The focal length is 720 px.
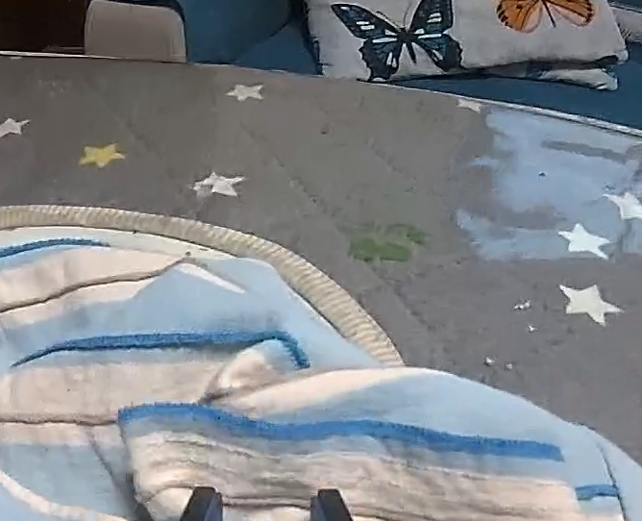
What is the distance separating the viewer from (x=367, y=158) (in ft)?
1.21

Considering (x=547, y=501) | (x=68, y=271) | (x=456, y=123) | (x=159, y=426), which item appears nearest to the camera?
(x=547, y=501)

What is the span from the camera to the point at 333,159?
1.204 feet

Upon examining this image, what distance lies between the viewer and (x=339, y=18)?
129.3 centimetres

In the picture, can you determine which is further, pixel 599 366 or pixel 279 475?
pixel 599 366

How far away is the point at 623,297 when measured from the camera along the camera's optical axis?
282mm

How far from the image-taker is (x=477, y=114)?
41.9cm

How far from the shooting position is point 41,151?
1.235 feet

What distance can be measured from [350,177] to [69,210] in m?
0.14

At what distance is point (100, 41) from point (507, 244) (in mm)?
1032

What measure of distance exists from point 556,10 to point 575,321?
3.857 ft

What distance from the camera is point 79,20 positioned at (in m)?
2.32

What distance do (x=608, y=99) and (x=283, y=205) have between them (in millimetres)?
1149

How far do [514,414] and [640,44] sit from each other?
64.51 inches

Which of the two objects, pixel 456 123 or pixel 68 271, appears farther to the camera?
pixel 456 123

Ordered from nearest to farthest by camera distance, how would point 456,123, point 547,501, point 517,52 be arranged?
point 547,501 → point 456,123 → point 517,52

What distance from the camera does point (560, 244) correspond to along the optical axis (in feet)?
1.02

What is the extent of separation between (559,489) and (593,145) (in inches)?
11.41

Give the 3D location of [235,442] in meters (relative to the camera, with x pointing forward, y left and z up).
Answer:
(0.165, 0.020, -0.043)

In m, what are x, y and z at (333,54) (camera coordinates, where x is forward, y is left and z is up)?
(1.297, -0.028, 0.385)

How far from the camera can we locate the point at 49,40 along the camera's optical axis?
2.39m

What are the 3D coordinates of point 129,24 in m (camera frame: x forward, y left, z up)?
(1.131, 0.315, 0.404)

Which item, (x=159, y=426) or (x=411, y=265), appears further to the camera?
(x=411, y=265)
